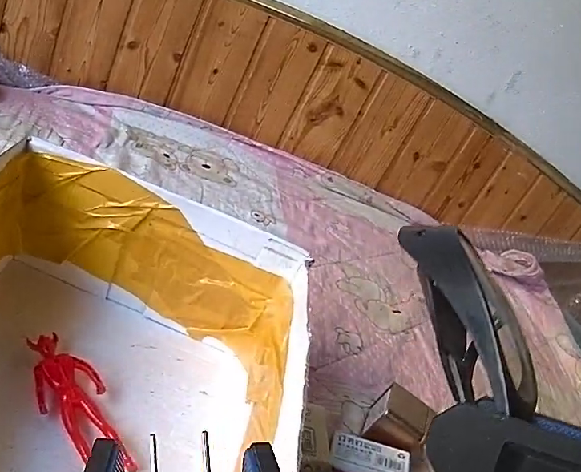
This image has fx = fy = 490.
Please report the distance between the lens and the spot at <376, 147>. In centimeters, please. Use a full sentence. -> From the lens, the spot at <376, 147> is about 76cm away.
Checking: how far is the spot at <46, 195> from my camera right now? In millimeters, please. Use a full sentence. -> From where the picture was taken, the spot at <46, 195> is about 325mm away.
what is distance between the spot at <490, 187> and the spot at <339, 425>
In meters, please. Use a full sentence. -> The distance from the spot at <490, 187> to the spot at <339, 425> is 0.59m.
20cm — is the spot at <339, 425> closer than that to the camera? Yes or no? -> no
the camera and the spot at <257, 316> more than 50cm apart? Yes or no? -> no
